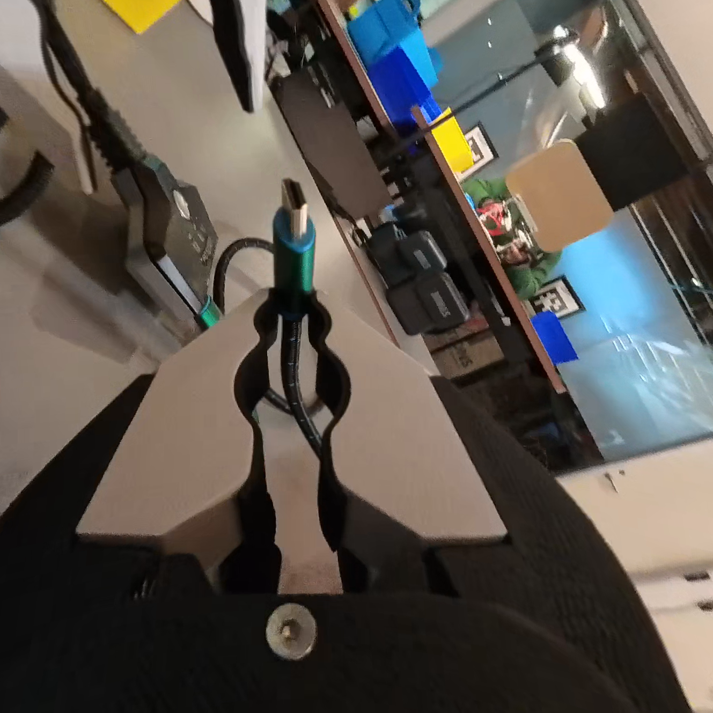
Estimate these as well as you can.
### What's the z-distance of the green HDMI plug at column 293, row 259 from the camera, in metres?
0.11 m

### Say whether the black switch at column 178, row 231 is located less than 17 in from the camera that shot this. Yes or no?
Yes

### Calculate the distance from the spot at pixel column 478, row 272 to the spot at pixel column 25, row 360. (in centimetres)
175 cm

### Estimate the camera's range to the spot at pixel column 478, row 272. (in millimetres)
1754 mm

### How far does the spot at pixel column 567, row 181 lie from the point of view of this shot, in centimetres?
158 cm

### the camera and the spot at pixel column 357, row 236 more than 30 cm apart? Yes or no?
Yes

